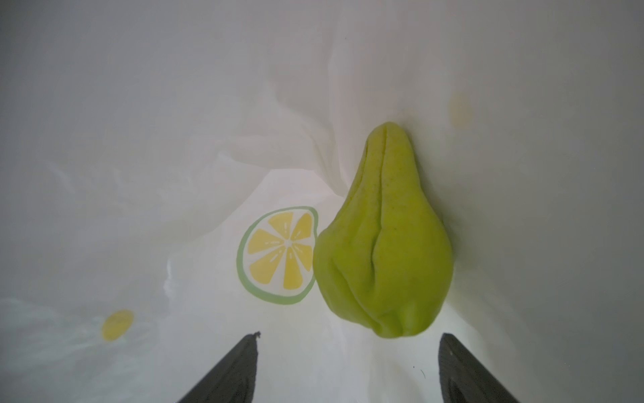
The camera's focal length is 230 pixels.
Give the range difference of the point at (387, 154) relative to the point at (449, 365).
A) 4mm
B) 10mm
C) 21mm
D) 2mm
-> C) 21mm
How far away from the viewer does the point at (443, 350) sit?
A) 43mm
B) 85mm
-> B) 85mm
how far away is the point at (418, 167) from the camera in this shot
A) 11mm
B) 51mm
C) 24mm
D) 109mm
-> D) 109mm
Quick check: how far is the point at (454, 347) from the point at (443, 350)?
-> 7mm
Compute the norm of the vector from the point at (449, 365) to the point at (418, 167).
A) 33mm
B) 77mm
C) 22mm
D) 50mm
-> B) 77mm
